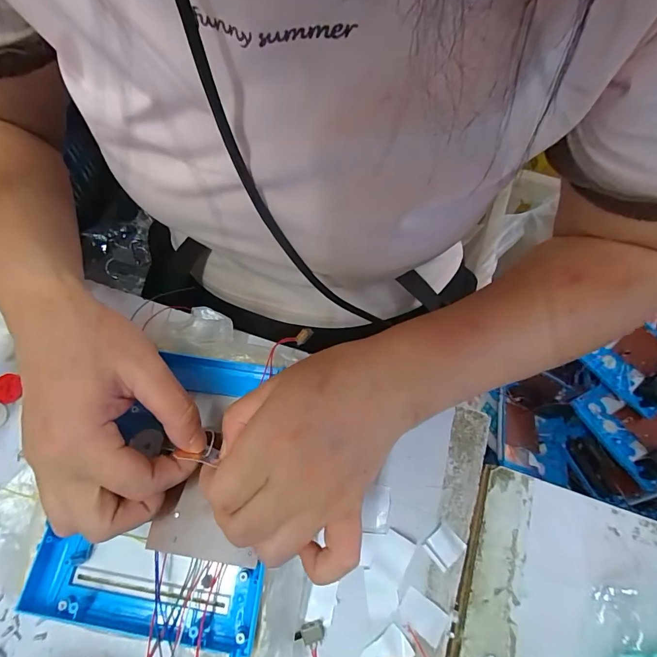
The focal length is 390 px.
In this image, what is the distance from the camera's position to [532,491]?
10.62 inches

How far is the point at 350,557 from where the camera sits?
0.190 metres

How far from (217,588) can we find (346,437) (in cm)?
12.5

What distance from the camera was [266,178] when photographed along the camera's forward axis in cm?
22.0

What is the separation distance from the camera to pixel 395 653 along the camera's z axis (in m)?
0.235

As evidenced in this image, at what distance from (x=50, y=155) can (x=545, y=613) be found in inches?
18.64

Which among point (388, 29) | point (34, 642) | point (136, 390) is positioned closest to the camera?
point (388, 29)

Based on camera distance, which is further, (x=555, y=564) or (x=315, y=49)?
(x=555, y=564)

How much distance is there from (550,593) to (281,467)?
0.640 feet

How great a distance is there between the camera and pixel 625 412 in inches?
27.08

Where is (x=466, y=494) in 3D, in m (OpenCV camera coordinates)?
(0.095, 0.118, 0.279)

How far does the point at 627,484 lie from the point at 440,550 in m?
0.533

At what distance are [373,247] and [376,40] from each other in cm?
9.9

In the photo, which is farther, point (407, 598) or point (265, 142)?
point (407, 598)

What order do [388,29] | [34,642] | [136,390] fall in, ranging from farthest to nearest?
[34,642], [136,390], [388,29]

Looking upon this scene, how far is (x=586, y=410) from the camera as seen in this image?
2.246ft

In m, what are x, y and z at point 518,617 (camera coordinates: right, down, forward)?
(0.113, 0.176, 0.240)

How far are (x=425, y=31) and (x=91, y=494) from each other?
252 mm

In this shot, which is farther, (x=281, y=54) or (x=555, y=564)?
(x=555, y=564)

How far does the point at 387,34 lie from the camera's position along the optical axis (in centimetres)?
17.0

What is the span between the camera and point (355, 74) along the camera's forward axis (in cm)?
18.2

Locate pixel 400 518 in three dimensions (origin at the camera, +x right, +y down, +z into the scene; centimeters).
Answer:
(4.7, 13.1, 26.7)

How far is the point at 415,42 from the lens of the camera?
0.542 ft
